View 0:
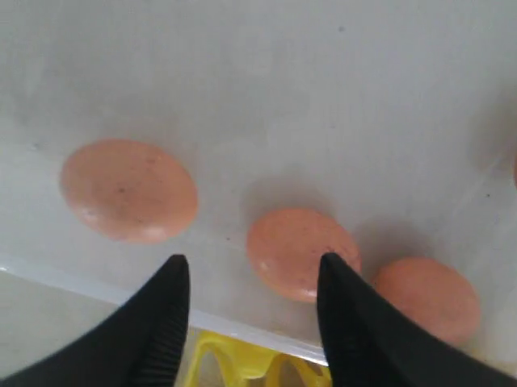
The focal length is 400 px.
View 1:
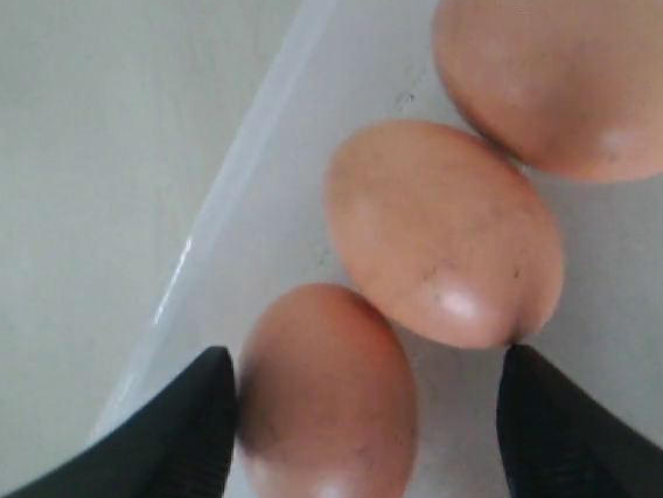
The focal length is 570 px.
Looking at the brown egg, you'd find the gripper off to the left in this shot.
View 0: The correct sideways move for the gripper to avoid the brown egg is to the right.
